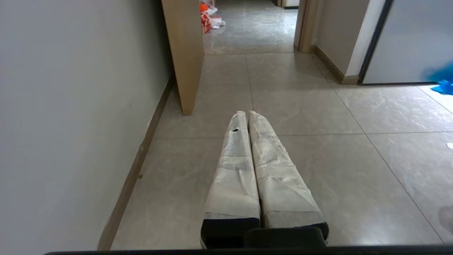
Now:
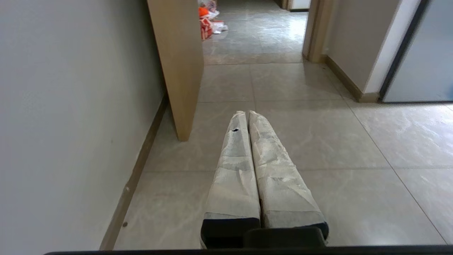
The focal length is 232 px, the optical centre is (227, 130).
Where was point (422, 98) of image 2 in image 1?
[396, 80]
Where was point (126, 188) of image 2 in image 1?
[140, 148]
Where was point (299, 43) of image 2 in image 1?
[291, 36]
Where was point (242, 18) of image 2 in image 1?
[239, 14]
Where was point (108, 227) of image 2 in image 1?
[128, 174]
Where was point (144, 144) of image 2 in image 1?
[153, 116]
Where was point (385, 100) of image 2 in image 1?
[363, 82]
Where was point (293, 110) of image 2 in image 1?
[283, 91]
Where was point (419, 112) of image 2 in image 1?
[393, 91]
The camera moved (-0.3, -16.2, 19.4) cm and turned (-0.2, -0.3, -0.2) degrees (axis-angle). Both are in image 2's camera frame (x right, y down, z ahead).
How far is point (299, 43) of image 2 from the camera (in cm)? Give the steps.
Same point in image 1: (291, 36)
Lens distortion: small
Without the rotation = (291, 36) rotated by (0.2, 0.3, 0.2) degrees = (293, 35)
Shift in y = 35 - 43 = -8 px, too small to triangulate
Estimated depth ~ 240.5 cm
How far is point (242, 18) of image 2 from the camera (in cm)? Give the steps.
Same point in image 1: (239, 14)
Lens distortion: small
Without the rotation = (239, 14) rotated by (0.2, 0.3, 0.2) degrees = (241, 13)
Shift in y = 13 - 18 = -5 px, too small to triangulate
Estimated depth ~ 326.0 cm
